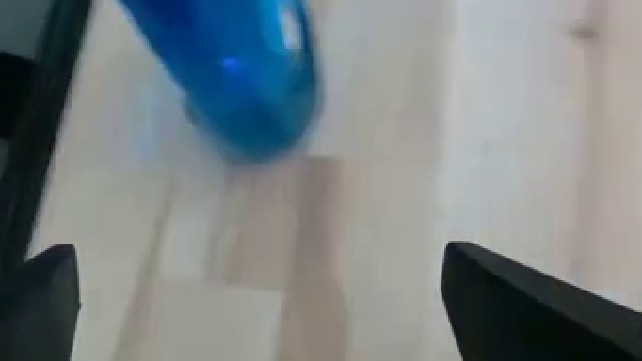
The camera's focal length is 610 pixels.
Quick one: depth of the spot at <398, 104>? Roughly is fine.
211 millimeters.
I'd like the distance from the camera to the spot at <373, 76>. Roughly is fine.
215 millimeters.
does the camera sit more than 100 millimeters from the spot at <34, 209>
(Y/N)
Y.
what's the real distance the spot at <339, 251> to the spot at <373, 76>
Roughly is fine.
62 millimeters.
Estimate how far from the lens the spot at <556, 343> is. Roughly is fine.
83 millimeters.
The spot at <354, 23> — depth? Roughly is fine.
222 millimeters.
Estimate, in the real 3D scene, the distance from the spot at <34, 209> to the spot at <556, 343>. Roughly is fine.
190 millimeters.
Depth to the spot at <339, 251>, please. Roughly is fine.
198 millimeters.
